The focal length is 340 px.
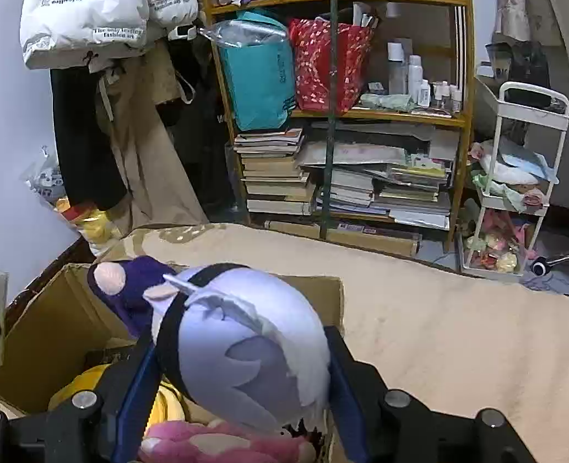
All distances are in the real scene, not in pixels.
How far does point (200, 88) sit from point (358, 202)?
2.000 ft

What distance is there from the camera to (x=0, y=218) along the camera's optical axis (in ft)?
2.634

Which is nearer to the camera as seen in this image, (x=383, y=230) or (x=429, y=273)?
(x=429, y=273)

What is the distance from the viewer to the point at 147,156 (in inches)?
37.47

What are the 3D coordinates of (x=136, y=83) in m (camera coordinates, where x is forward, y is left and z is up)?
(0.838, 0.407, 0.429)

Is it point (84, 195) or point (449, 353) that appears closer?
point (449, 353)

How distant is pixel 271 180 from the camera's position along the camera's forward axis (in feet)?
3.349

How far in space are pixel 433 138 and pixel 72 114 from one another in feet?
3.316

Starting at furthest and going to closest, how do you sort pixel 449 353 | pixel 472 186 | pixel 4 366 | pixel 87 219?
pixel 87 219 > pixel 472 186 > pixel 449 353 > pixel 4 366

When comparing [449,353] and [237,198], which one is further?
[237,198]

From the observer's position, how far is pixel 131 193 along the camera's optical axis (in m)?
0.990

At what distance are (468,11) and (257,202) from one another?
845 mm

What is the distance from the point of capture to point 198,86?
0.992m

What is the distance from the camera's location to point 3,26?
64.7cm

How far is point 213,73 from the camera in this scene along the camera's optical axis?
0.993 metres

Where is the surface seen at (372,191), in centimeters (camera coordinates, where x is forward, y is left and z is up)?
(99.2, -26.5, 12.0)

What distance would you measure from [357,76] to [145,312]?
2.821 ft

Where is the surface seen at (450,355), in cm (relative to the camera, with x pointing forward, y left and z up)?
(28.2, -16.2, -11.4)

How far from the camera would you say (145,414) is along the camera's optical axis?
0.076m

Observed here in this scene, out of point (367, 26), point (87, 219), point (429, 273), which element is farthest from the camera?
point (87, 219)

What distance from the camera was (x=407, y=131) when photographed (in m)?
0.897

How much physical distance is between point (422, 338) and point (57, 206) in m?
1.049

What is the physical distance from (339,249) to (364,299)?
9.6 cm
